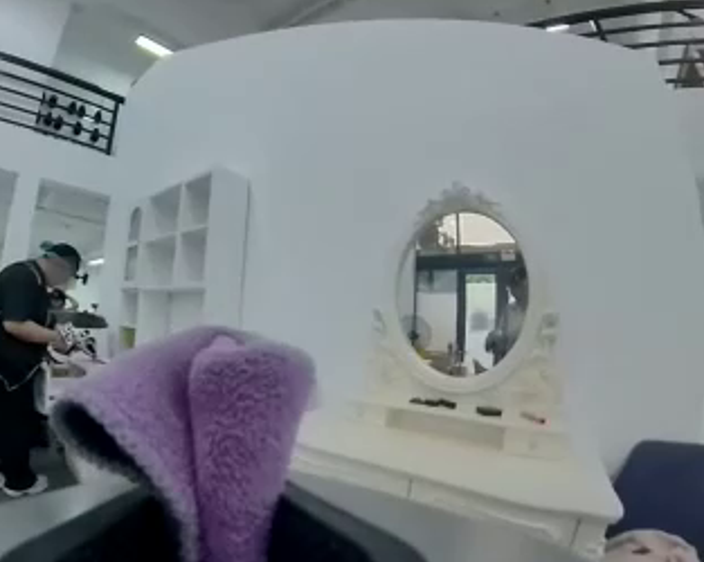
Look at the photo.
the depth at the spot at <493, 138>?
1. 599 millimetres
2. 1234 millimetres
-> 2.
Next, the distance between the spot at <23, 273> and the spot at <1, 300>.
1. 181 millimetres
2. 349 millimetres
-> 1.
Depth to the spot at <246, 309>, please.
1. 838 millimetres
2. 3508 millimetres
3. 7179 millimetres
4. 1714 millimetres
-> 4.
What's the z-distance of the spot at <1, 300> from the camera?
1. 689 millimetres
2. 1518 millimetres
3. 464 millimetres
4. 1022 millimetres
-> 4.
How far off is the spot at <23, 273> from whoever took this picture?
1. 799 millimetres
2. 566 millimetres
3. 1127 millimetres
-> 3.
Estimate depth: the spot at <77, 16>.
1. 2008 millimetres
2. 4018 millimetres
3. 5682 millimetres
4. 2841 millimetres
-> 4.
